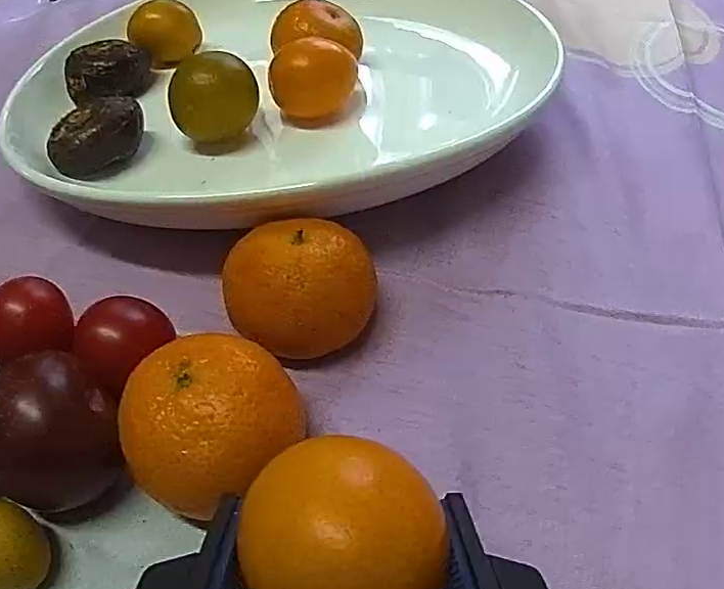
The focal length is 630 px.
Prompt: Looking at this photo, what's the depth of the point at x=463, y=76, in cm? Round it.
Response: 28

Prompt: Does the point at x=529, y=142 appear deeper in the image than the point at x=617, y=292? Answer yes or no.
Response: yes

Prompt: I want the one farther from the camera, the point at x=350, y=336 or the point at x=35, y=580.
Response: point at x=350, y=336

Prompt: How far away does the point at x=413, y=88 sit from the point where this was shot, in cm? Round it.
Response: 28

